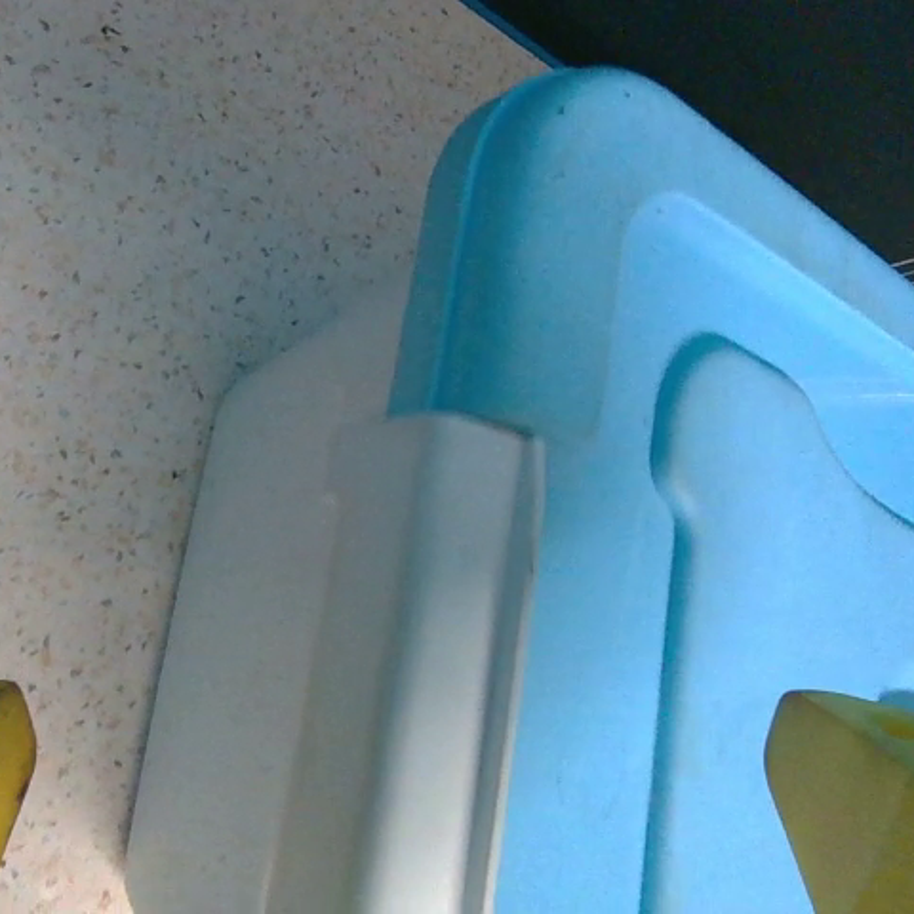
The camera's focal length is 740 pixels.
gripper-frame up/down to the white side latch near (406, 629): 0.007 m up.
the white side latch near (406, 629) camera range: 0.100 m.
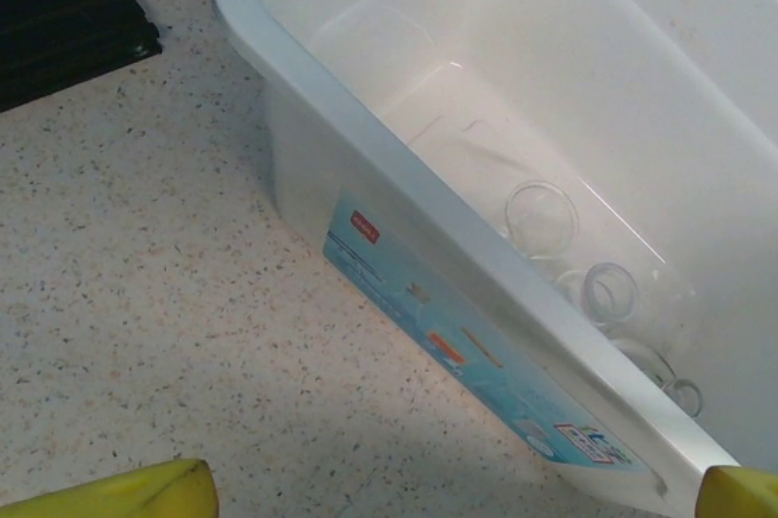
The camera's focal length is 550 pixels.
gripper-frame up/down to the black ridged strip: 0.071 m up.
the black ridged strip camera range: 0.302 m.
